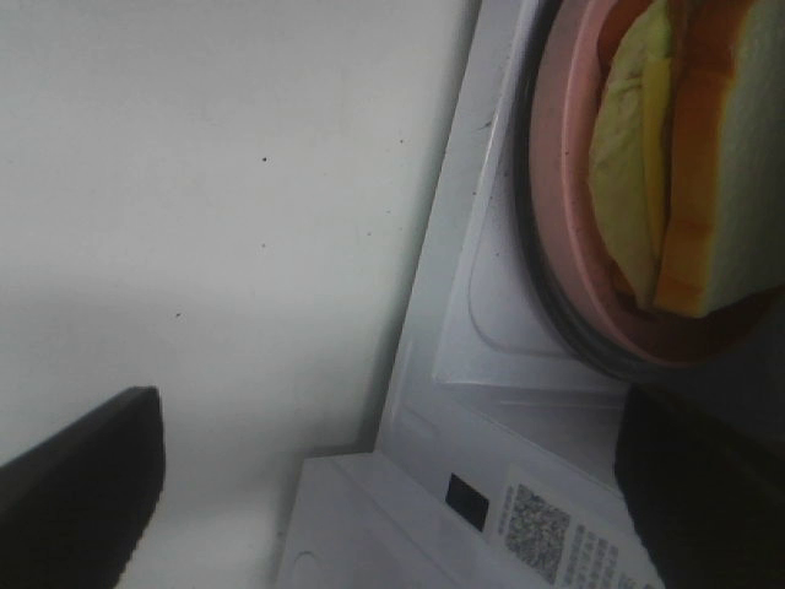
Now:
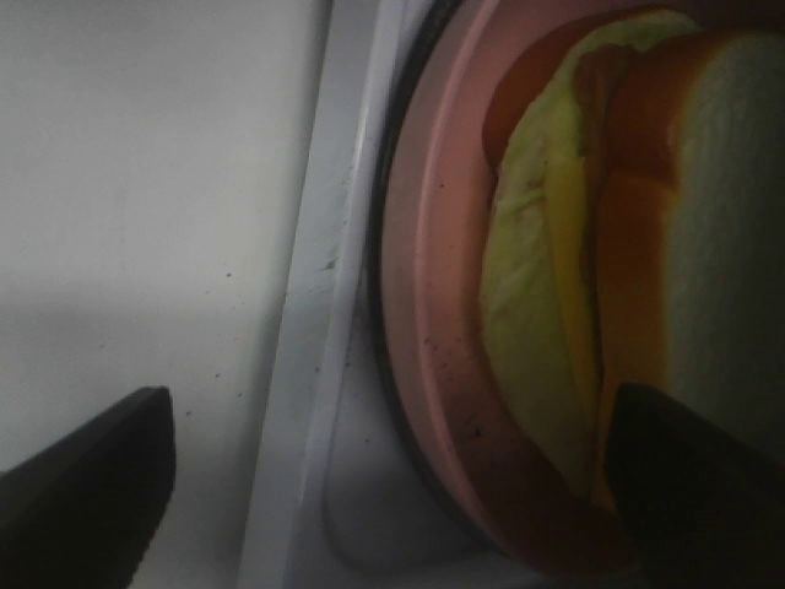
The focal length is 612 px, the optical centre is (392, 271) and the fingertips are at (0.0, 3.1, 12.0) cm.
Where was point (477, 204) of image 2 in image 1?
[591, 88]
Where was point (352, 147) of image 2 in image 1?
[510, 44]
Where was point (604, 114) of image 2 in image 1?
[686, 29]
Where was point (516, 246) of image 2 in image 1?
[618, 117]
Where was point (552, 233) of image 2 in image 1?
[644, 110]
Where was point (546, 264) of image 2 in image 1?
[638, 132]
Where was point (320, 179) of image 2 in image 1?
[480, 68]
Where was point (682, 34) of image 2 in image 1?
out of view
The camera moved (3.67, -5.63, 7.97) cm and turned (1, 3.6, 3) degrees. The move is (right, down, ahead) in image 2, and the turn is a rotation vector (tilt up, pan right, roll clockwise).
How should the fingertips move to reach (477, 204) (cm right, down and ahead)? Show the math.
Match in image 1: (591, 88)
Lens distortion: small
Corrected for the turn = (591, 88) rotated by (-1, -3.6, -3) degrees = (539, 94)
Disparity in y = 94 - 204 = -110 px
Pixels from centre = 94 - 271 = -177 px
Depth = (focal length * move down - pixels from centre * move ahead) / disparity = (612 * (-5.63) - (-177) * 7.97) / (-110) = (-3445.56 - (-1410.69)) / (-110) = -2034.87 / (-110) = 18.5 cm
Right of the camera = (x - centre x) * depth / focal length = (477 - 392) * 18.5 / 612 = 2.6 cm
Down from the camera = (y - centre y) * depth / focal length = (204 - 271) * 18.5 / 612 = -2.0 cm
Offset = (right, down, depth) - fingertips = (2.6, -2.0, 18.5) - (0.0, 3.1, 12.0) = (2.6, -5.1, 6.5) cm
If I closed now, would that point be between the fingertips? no
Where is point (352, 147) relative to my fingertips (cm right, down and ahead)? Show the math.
Match in image 1: (510, 44)
Lens distortion: small
Corrected for the turn = (510, 44) rotated by (-1, -3.6, -3) degrees = (458, 53)
Disparity in x = 458 - 352 = 106 px
Pixels from centre = 458 - 392 = 66 px
Depth = (focal length * move right - pixels from centre * move ahead) / disparity = (612 * 3.67 - 66 * 7.97) / 106 = (2246.04 - 526.02) / 106 = 1720.02 / 106 = 16.2 cm
Right of the camera = (x - centre x) * depth / focal length = (352 - 392) * 16.2 / 612 = -1.1 cm
Down from the camera = (y - centre y) * depth / focal length = (147 - 271) * 16.2 / 612 = -3.3 cm
Offset = (right, down, depth) - fingertips = (-1.1, -3.3, 16.2) - (0.0, 3.1, 12.0) = (-1.1, -6.4, 4.2) cm
If I closed now, would that point be between the fingertips? no
